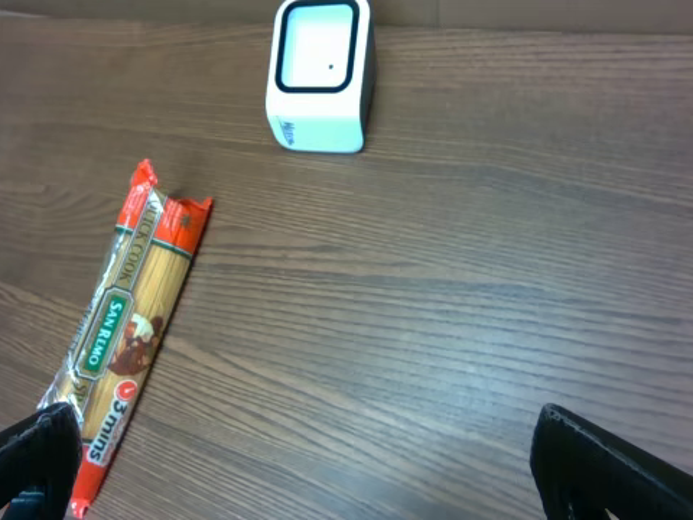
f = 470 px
measured depth of point 442,228 ... 41.4 centimetres
line length point 540,373 to point 374,423 ... 13.0 centimetres
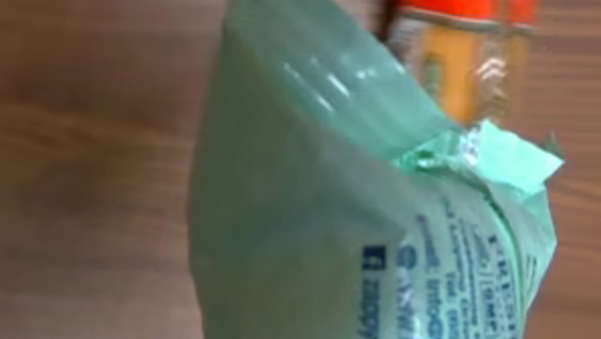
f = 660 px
measured depth of point 188,138 ... 34.4 centimetres
line length point 160,146 to point 49,73 ... 6.3 centimetres
